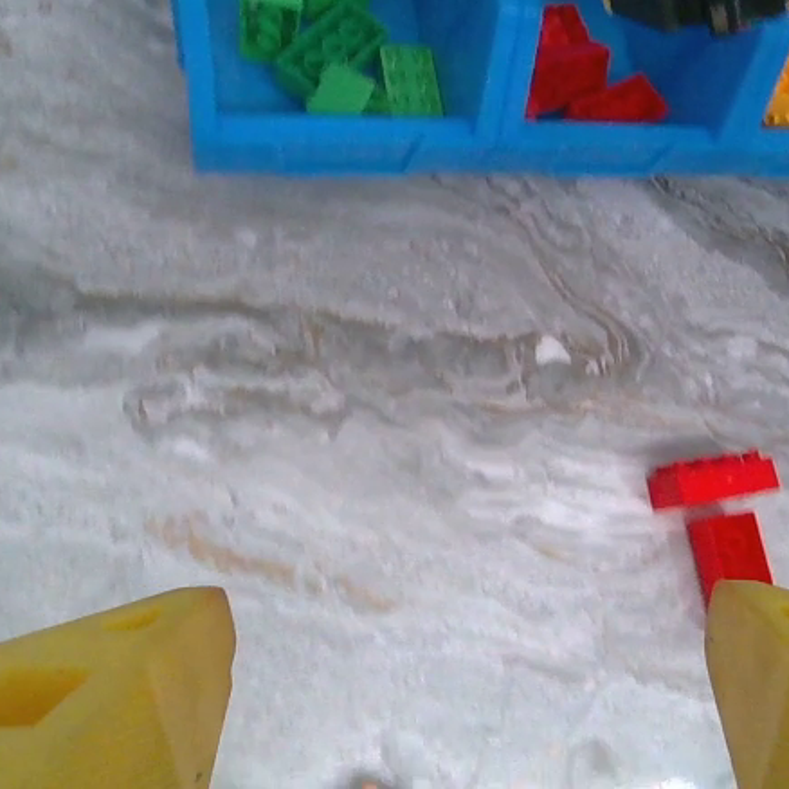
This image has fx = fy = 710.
<question>the move, not forward, that aims the claw at the tray seen at column 413, row 145 (mm)? No need to be exact. Count left and down as positive.</question>
<answer>(+28, -14)</answer>
<question>How much approach distance remains between the fingertips and the tray seen at column 413, row 145 (mm)? No need to be exact.</question>
<answer>308</answer>
<question>Report fingertip-to-red T-shaped legos seen at column 716, row 485 range. Measure in mm. No need to be exact.</question>
<answer>319</answer>
